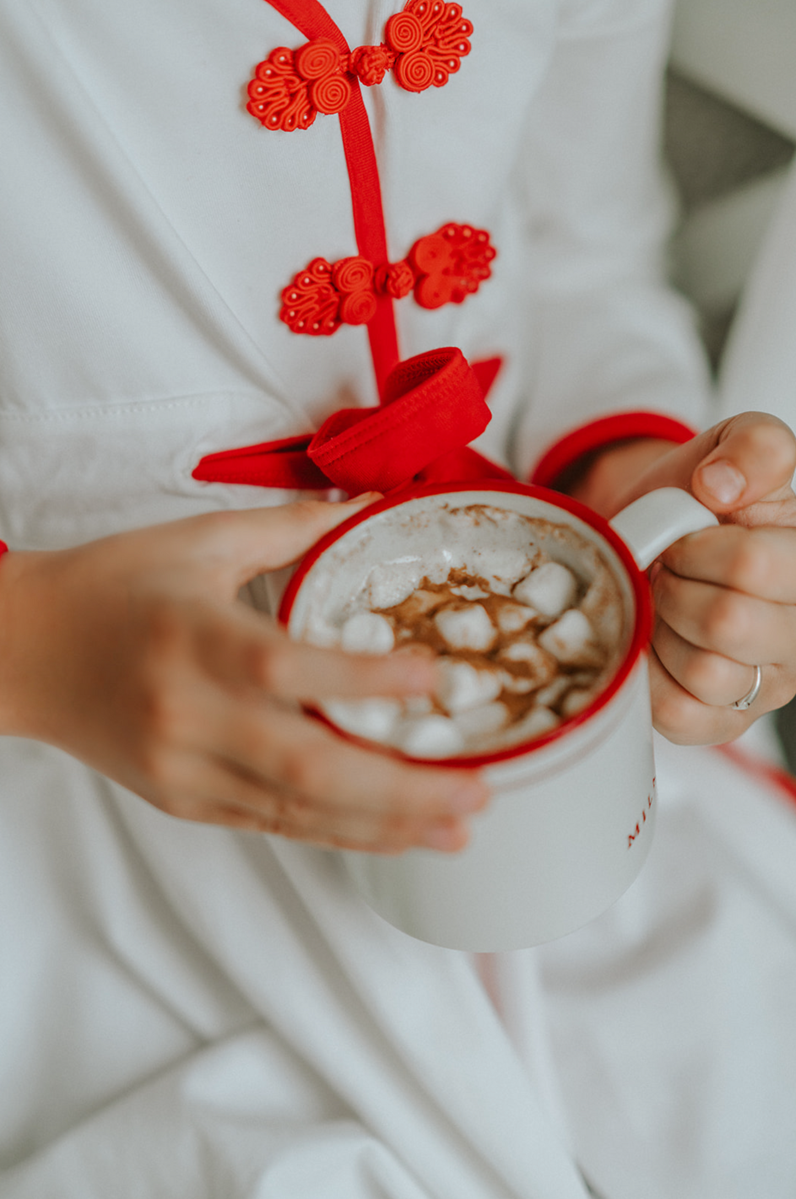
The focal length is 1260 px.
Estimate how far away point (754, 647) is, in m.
0.332
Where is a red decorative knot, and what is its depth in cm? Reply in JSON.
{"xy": [363, 282], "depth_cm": 35.9}
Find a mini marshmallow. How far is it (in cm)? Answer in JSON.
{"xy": [366, 716], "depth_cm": 28.3}
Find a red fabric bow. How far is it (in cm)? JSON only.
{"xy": [380, 435], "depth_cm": 31.7}
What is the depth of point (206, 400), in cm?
36.5
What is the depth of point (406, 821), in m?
0.250
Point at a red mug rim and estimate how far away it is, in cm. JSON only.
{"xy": [534, 494], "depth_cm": 30.6}
